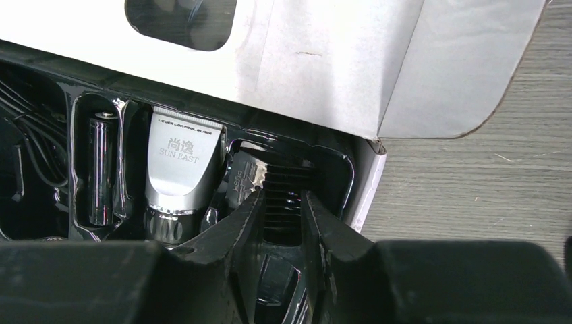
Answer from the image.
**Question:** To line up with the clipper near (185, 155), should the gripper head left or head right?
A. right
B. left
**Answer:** B

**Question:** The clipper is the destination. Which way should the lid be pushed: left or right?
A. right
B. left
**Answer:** B

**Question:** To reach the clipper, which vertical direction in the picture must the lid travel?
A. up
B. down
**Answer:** B

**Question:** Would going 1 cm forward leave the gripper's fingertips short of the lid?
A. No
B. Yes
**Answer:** B

